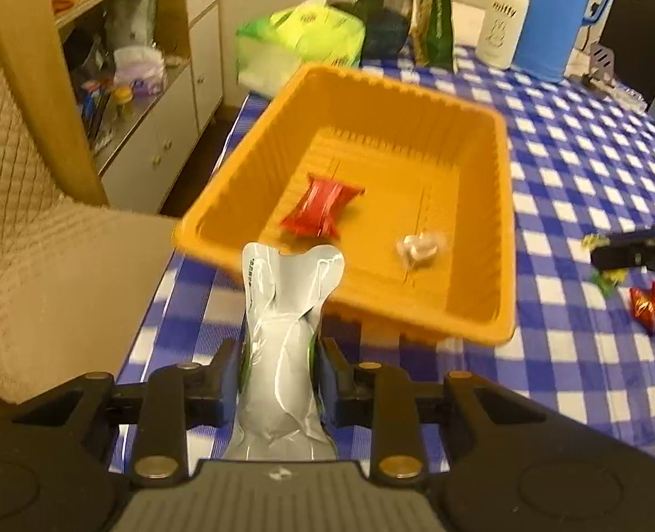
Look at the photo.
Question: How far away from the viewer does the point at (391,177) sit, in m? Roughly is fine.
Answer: approx. 0.40 meters

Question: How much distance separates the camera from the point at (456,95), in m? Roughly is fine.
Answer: approx. 0.52 meters

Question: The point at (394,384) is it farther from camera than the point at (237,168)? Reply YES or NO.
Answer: NO

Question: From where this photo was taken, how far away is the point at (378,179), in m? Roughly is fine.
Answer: approx. 0.39 meters

